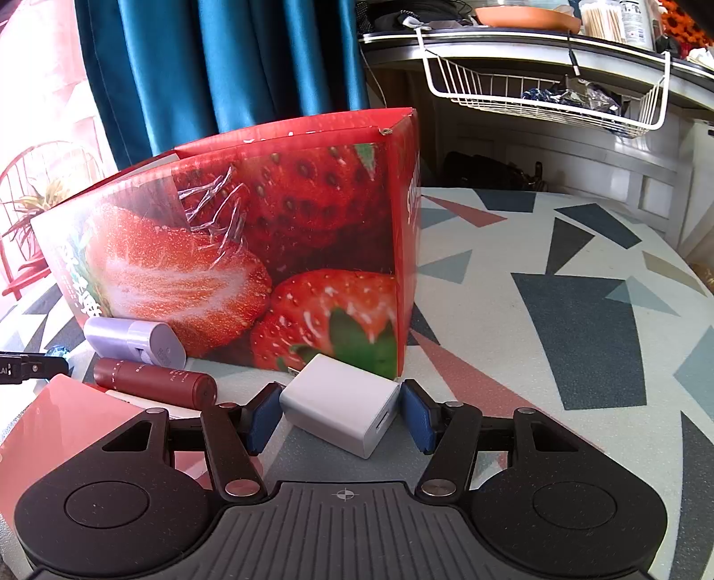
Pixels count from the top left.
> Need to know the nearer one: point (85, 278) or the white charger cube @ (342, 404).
The white charger cube @ (342, 404).
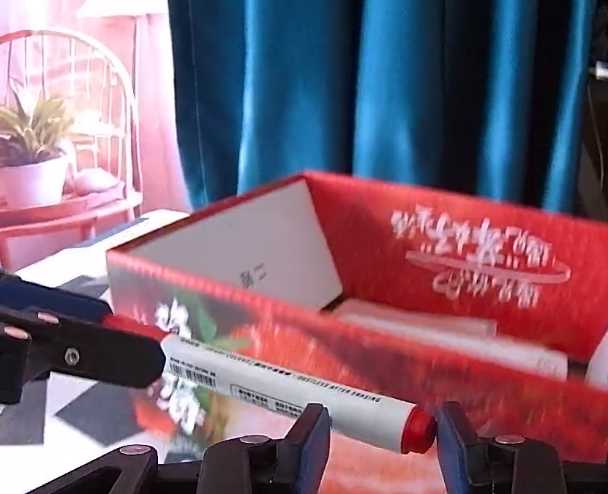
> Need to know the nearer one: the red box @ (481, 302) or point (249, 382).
Point (249, 382).
